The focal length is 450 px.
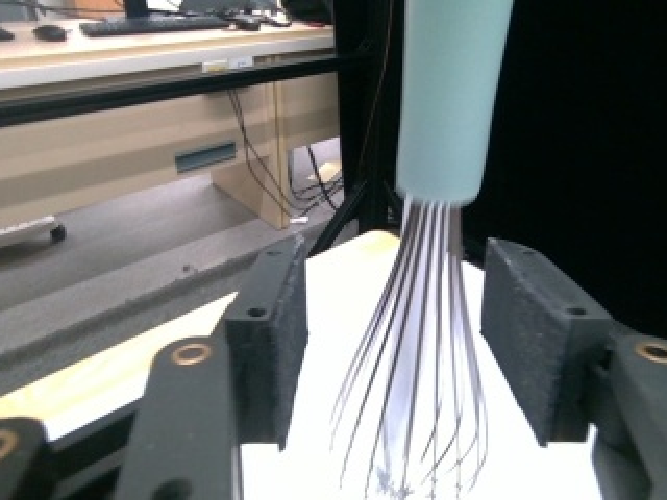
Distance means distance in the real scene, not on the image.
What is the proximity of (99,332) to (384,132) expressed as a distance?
1.033m

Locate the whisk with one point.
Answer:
(430,313)

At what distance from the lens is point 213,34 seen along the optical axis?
141.2cm

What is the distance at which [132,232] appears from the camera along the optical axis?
5.959 feet

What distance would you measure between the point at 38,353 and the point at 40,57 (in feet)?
2.596

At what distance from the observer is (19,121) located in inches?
34.80

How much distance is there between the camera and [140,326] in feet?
4.585

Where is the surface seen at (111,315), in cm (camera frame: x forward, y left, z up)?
(142.9, 68.9, -20.5)

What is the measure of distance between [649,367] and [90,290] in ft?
5.541

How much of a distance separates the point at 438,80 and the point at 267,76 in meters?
1.127

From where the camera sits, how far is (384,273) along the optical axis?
0.573 metres

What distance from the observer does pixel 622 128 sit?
0.664 m

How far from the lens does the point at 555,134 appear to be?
29.22 inches

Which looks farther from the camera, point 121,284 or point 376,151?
point 121,284

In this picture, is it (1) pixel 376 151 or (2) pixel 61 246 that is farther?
(2) pixel 61 246

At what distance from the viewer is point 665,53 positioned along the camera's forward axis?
23.43 inches

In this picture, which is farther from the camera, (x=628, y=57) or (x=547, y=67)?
(x=547, y=67)

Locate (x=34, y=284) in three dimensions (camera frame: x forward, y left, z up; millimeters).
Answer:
(1547, 1002, -116)
